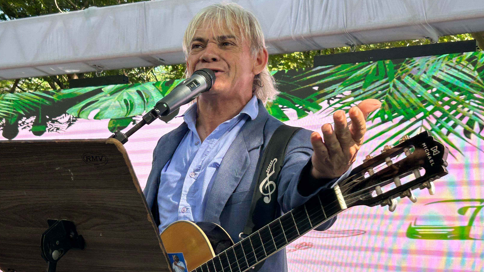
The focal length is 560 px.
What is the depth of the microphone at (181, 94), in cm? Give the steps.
Edge pixels: (155, 108), (214, 72)
True size parallel to the image plane ~ 18.9 cm
Size in pixels = sqrt((214 - 155)**2 + (108 - 72)**2) = 69 px
Distance from the camera = focal length * true size / size in pixels = 560 * 18.9 / 69 = 153.4 cm
